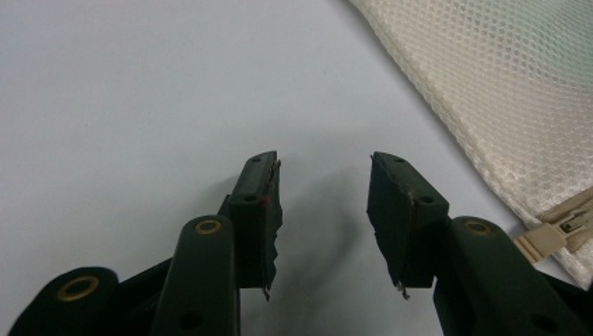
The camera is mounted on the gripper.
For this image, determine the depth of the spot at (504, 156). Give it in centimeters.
The depth is 13.2 cm.

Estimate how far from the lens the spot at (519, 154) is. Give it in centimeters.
Depth: 13.2 cm.

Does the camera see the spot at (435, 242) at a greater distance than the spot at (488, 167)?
No.

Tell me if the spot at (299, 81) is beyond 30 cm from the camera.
No.

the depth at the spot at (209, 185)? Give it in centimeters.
I'd say 12.2 cm.

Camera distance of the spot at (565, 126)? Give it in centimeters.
About 14.0 cm.

